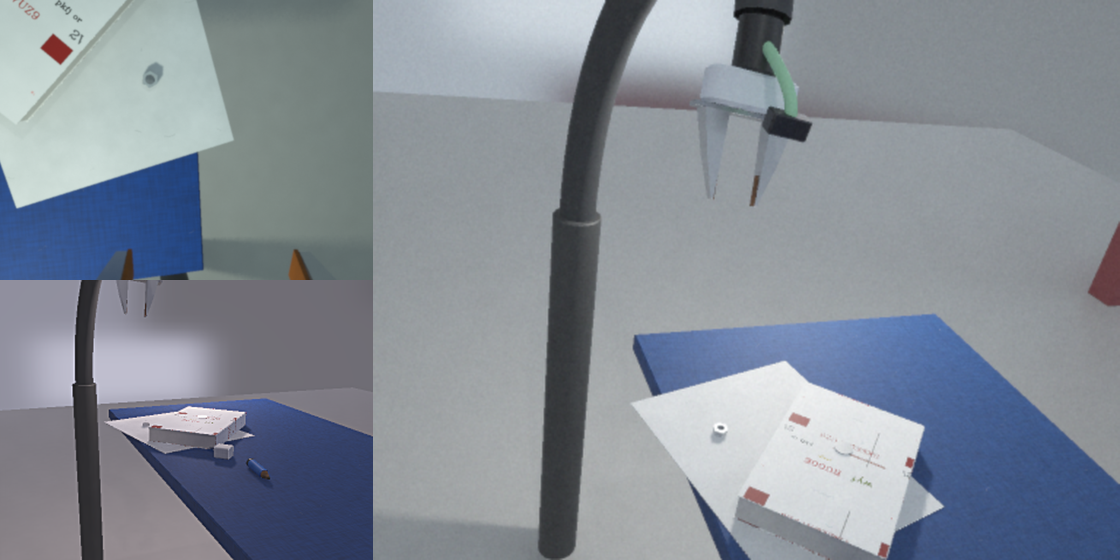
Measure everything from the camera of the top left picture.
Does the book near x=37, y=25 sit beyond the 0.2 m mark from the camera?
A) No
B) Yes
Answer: B) Yes
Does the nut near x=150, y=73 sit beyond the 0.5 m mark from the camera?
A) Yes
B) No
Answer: B) No
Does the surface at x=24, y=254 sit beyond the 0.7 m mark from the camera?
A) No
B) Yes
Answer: A) No
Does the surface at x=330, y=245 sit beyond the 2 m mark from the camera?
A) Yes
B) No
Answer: B) No
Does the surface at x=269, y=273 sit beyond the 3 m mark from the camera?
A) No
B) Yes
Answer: A) No
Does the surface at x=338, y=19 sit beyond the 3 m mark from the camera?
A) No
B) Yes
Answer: A) No
